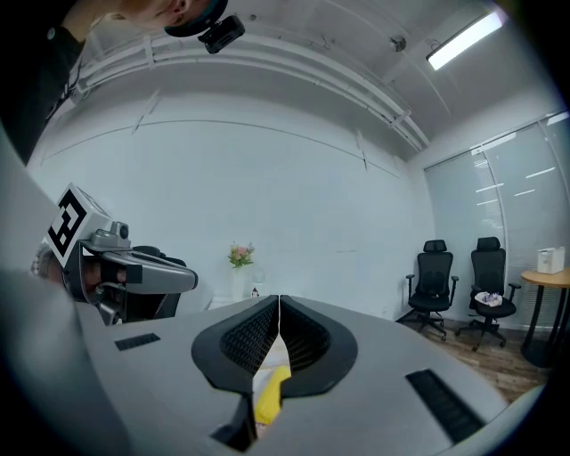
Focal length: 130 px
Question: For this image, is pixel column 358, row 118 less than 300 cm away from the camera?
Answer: Yes.

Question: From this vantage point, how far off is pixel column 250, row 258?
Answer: 82.5 cm.

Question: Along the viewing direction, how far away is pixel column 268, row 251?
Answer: 91.3 cm.

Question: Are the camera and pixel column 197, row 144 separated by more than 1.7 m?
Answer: No.

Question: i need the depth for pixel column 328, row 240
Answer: 104.7 cm.

